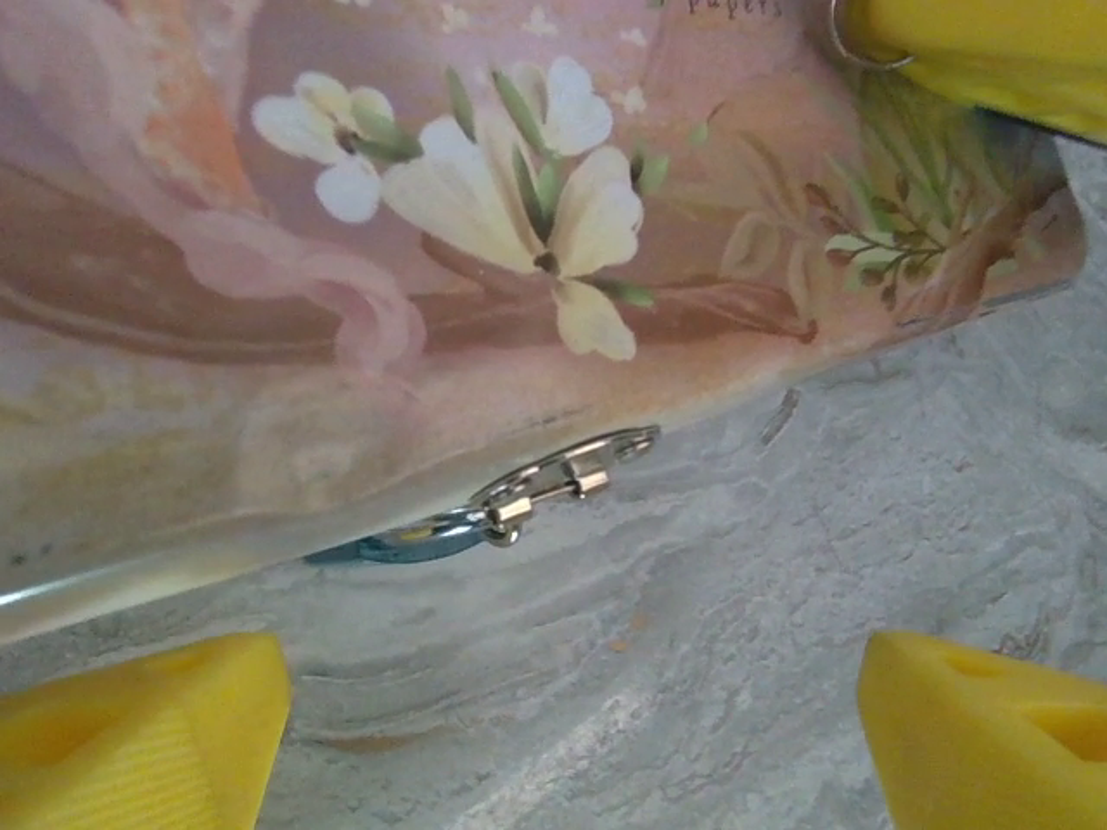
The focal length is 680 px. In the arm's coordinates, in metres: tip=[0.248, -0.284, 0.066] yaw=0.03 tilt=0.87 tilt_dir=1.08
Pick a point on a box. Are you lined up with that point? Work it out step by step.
Box: at (519, 208)
Where the gripper would land if lowered straight down: (441, 652)
Offset right in the image ≈ -0.027 m (as if seen from straight overhead; perspective puts the point's pixel right of the landing spot)
Offset up in the image ≈ 0.044 m
Image right, in the arm's axes = (cos(yaw), sin(yaw)) = (cos(0.03), sin(0.03)) = (1.000, 0.030)
Image up, in the arm's axes = (-sin(yaw), cos(yaw)) = (-0.030, 1.000)
Move = offset right × image right + offset up × image up = -0.027 × (1.000, 0.030) + 0.044 × (-0.030, 1.000) = (-0.028, 0.043) m
Target = tip + move = (0.248, -0.284) + (-0.028, 0.043) = (0.220, -0.241) m
Distance to move = √((-0.028)² + 0.043²) = 0.051 m
Lined up (within 0.02 m)? 0.051 ≥ 0.02, so no
